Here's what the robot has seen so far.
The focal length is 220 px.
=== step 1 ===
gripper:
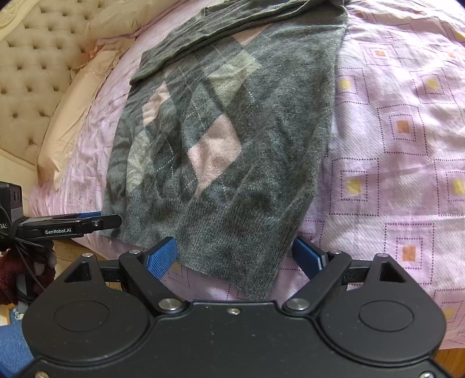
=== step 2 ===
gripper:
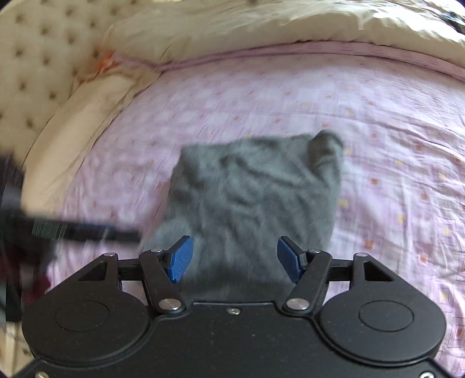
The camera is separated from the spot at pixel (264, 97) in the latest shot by forty-one centimetres.
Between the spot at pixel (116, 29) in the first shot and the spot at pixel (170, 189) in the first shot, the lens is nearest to the spot at pixel (170, 189) in the first shot.
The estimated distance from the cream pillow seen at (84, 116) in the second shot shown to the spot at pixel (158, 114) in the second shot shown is thirty centimetres.
